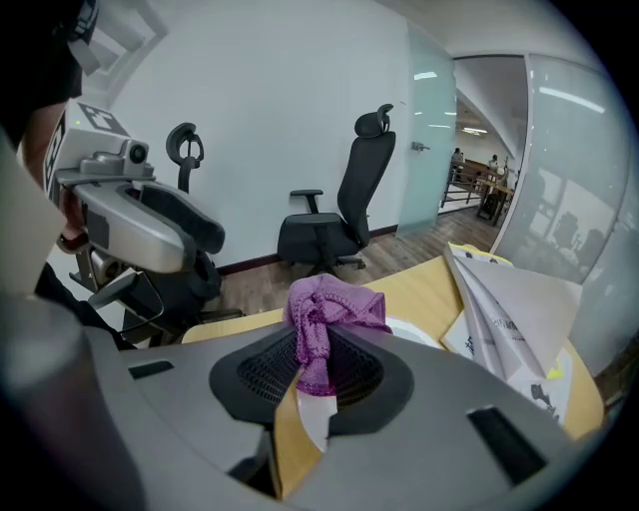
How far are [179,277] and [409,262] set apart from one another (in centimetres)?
169.5

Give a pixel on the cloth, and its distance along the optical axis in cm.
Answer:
(313, 310), 10.0 cm

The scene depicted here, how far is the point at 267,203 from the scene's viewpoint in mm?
1088

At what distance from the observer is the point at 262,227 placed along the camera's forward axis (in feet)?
3.866

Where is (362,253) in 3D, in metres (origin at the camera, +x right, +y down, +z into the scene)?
(0.476, 0.024, 1.478)

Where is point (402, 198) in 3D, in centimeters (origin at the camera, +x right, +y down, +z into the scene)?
(92.1, -55.4, 142.1)

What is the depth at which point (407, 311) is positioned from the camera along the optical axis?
0.175 metres

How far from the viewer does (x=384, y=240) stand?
1.641m

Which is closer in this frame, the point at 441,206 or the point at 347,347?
the point at 347,347

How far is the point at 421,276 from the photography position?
0.221 meters

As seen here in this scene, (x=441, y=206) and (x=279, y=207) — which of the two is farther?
(x=441, y=206)

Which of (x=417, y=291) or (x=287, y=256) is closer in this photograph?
(x=417, y=291)

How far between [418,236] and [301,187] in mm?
1551

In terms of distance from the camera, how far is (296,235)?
0.929m

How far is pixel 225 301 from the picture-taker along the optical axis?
3.511 ft

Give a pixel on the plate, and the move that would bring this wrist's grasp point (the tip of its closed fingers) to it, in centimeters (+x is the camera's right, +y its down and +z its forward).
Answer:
(419,331), offset (12.5, 3.9, 3.3)

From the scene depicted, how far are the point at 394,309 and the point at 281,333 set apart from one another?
6.34 inches

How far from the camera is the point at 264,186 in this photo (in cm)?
101.6

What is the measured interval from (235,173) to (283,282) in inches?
35.70
